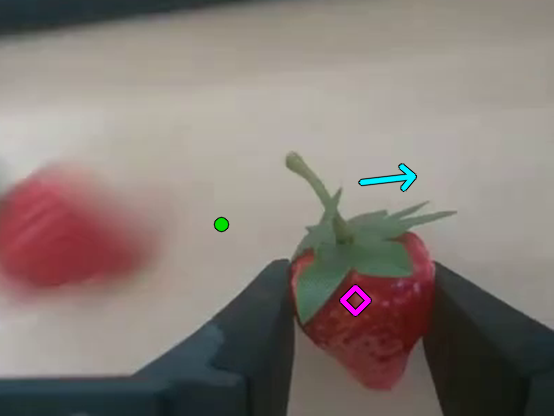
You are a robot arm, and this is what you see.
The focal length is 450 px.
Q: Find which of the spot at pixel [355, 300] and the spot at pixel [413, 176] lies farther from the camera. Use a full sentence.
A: Comparing the spot at pixel [413, 176] and the spot at pixel [355, 300], the more distant object is the spot at pixel [413, 176].
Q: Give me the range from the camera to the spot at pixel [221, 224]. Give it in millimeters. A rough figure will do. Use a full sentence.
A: From the viewpoint of this photo, the spot at pixel [221, 224] is 130 mm away.
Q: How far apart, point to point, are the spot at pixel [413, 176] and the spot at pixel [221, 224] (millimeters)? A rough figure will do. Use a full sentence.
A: The estimated distance from the spot at pixel [221, 224] to the spot at pixel [413, 176] is 56 mm.
